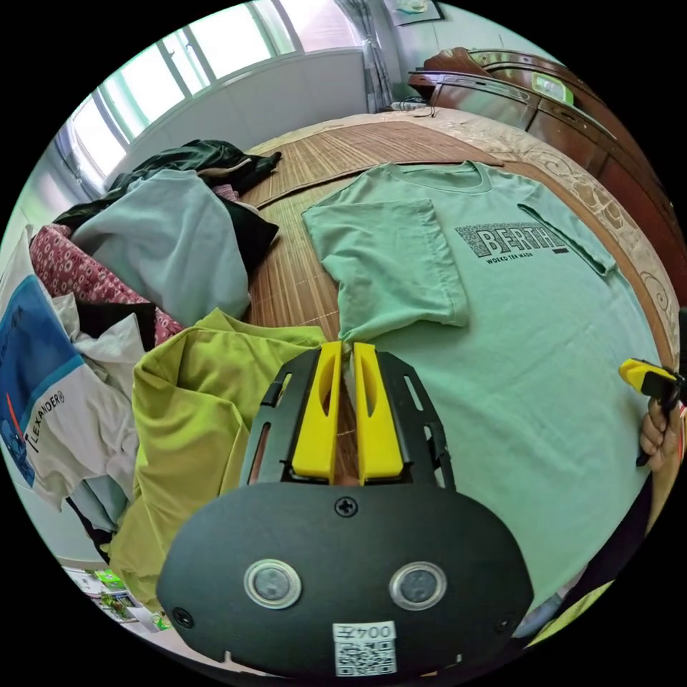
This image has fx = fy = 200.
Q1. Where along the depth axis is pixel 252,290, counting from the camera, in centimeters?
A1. Approx. 30 cm

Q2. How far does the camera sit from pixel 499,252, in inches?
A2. Approx. 9 in

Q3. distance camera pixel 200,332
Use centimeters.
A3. Approx. 20 cm

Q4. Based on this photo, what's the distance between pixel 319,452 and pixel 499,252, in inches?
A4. Approx. 14 in

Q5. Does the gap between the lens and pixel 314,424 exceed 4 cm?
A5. Yes

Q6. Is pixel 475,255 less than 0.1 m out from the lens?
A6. No

